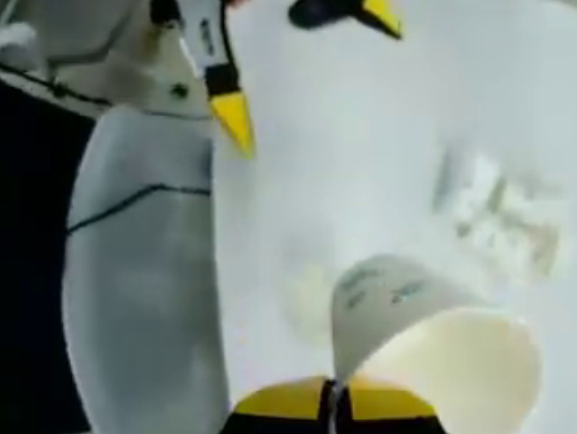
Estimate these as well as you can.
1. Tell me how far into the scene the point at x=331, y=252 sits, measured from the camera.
Roughly 47.3 cm.
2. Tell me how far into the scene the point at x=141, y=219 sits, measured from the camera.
Roughly 40.6 cm.
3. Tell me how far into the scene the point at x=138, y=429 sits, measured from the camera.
Roughly 34.8 cm.
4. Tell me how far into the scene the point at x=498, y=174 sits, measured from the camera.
Roughly 42.2 cm.
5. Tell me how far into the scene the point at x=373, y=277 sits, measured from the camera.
Roughly 14.2 cm.
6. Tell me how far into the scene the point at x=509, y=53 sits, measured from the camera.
Roughly 51.1 cm.
